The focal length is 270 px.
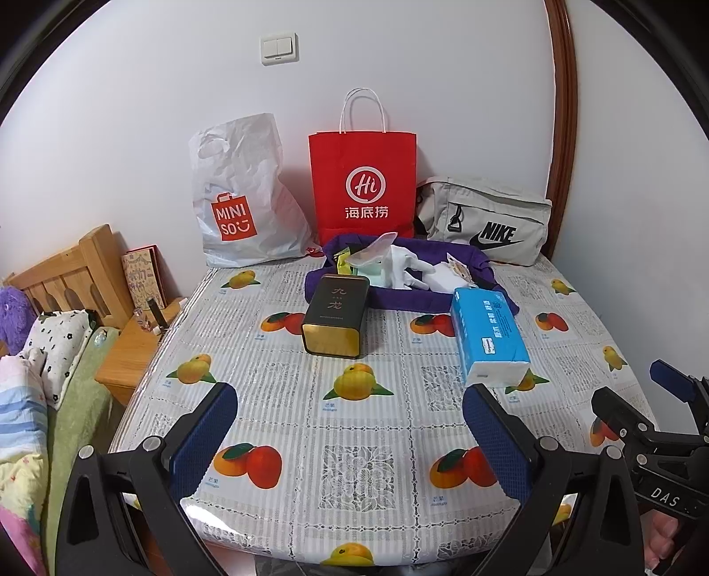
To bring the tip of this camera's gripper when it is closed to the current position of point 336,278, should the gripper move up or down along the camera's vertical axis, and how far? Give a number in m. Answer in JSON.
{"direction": "up", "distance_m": 0.081}

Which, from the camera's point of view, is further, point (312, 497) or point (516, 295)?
point (516, 295)

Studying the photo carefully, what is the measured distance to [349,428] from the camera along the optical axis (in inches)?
11.84

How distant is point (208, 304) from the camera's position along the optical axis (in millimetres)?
495

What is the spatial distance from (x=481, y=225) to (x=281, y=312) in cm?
47.2

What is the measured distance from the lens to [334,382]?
356 mm

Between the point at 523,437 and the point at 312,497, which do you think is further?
the point at 312,497

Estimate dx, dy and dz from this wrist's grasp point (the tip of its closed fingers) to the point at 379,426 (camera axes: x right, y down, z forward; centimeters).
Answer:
(3.6, 10.7, 17.1)

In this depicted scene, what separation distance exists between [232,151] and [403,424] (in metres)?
0.525

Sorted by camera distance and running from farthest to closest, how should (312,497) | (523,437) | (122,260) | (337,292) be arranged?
(122,260)
(337,292)
(312,497)
(523,437)

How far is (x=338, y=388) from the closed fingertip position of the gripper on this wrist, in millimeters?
228

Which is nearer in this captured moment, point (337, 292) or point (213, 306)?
point (337, 292)

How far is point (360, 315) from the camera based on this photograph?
14.52 inches

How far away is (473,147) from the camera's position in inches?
23.43

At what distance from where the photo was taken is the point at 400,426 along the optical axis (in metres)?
0.301

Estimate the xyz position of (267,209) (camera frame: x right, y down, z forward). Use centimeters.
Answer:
(-16.0, -19.2, 49.0)

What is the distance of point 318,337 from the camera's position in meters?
0.371

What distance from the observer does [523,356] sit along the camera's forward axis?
30.4cm

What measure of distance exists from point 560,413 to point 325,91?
0.795 m

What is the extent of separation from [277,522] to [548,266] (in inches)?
31.74

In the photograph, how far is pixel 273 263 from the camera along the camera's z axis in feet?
1.981

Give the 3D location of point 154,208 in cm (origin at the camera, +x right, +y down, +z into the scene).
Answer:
(-60.4, -30.6, 64.1)

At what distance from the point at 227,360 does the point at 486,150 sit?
799 millimetres

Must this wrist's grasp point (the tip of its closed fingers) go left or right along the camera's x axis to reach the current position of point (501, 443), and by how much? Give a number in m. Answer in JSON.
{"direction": "right", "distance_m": 0.051}

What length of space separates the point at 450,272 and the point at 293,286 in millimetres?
307

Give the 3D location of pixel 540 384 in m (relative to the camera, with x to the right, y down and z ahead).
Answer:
(0.286, 0.115, 0.323)

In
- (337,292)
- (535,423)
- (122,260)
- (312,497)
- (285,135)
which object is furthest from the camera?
(122,260)
